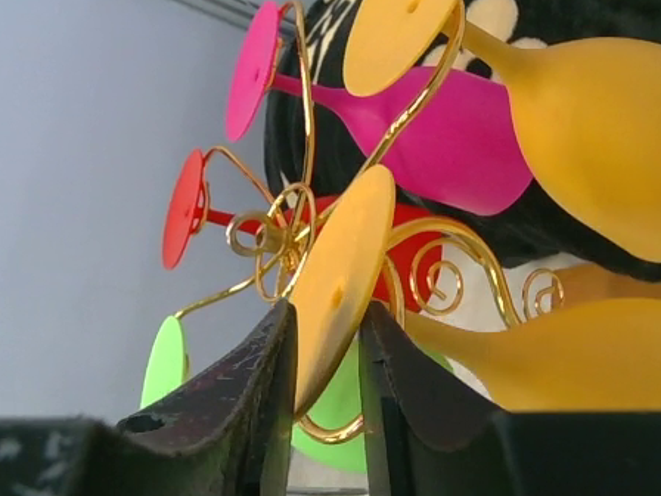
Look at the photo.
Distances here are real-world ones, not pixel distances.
1. how far away is the spot at [320, 288] from the spot at [390, 334]
~58 mm
2. Now determine: the spot at [390, 334] or the spot at [320, 288], which is farther from the camera?
The spot at [320, 288]
3. I'm wondering how far the spot at [42, 42] is from the spot at [267, 366].
~831 mm
